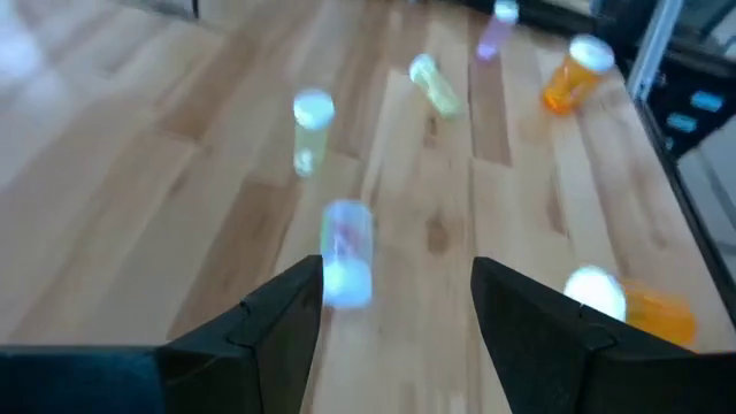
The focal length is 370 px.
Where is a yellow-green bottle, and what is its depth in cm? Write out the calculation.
Location: (426, 75)
Edge pixels: (415, 58), (452, 115)
Size in the image = sqrt((452 - 415)^2 + (115 - 58)^2) = 68 px
Real size ≈ 7.2 cm
Depth = focal length * real size / size in the image = 370 * 7.2 / 68 = 39.2 cm
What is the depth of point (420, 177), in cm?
32.0
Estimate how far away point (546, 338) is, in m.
0.071
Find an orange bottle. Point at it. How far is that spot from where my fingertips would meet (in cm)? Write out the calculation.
Where the fingertips would meet: at (405, 275), depth ≈ 11.0 cm
Orange bottle: at (589, 62), depth ≈ 37.9 cm
Forward = object depth - fingertip depth = 37.9 - 11.0 = 26.9 cm
Right of the fingertips ≈ 21.5 cm
Down from the fingertips ≈ -17.1 cm
Total distance = sqrt(forward^2 + right^2 + down^2) = sqrt(26.9^2 + 21.5^2 + (-17.1)^2) = 38.4 cm
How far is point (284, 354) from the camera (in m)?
0.070
